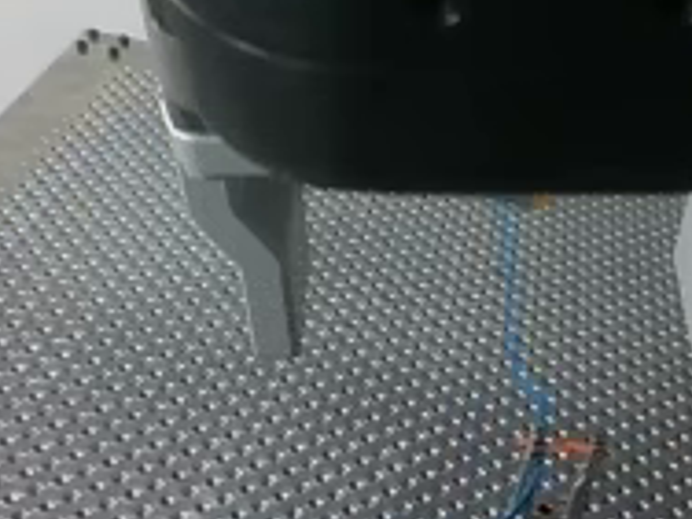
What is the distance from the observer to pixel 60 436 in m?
0.66

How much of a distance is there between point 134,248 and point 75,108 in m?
0.22

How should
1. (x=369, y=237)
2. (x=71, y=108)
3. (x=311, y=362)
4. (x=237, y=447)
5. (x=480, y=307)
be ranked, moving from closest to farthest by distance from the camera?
(x=237, y=447), (x=311, y=362), (x=480, y=307), (x=369, y=237), (x=71, y=108)

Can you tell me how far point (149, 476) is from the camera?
2.103ft

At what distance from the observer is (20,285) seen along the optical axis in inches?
30.37

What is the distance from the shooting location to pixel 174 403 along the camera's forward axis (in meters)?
0.69

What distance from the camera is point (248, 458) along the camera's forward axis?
66.2 cm

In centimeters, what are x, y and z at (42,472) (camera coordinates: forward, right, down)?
(63.6, -16.9, 12.0)

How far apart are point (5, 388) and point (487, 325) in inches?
12.81

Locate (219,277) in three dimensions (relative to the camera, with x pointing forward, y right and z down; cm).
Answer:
(80.5, -9.0, 1.3)

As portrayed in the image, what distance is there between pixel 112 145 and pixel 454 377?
1.226 ft

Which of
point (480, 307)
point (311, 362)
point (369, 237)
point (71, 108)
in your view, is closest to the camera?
point (311, 362)

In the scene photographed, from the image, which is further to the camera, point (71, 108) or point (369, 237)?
point (71, 108)

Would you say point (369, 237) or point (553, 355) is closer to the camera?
point (553, 355)

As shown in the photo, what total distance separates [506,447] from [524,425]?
25 millimetres

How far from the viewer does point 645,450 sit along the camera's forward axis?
70.2 centimetres

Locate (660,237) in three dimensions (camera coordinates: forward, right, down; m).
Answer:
(0.919, 0.262, -0.019)

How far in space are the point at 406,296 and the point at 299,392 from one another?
0.444 feet

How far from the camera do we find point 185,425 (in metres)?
0.68

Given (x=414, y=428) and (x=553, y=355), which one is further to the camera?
(x=553, y=355)

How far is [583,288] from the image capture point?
84.6cm

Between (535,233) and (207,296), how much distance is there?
0.917 feet

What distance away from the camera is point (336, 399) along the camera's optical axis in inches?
28.06
